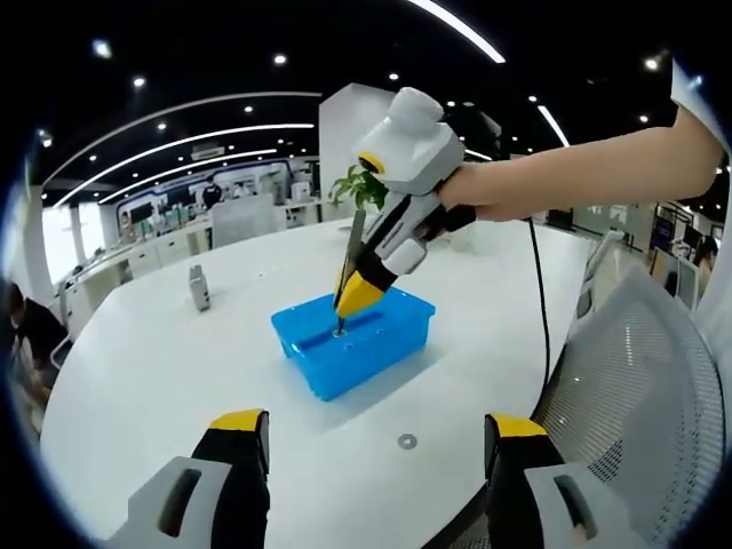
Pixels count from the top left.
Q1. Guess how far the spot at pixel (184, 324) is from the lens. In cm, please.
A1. 34.8 centimeters.

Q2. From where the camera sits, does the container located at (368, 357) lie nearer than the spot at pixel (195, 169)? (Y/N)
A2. Y.

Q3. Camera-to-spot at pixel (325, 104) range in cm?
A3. 248.1 centimeters.

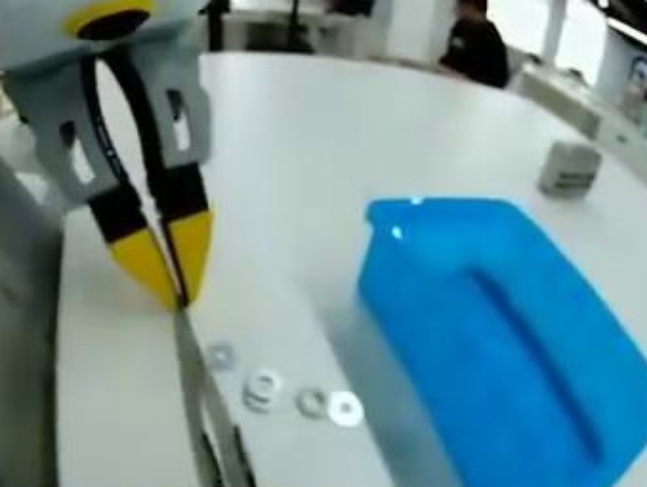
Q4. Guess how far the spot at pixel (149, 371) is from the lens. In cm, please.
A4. 15.8 centimeters.

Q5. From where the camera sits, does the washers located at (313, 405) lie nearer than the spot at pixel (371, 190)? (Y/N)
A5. Y.

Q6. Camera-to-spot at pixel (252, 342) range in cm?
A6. 18.5 centimeters.

